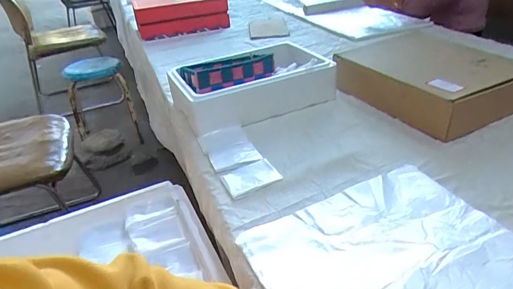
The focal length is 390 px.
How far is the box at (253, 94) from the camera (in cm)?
84.8
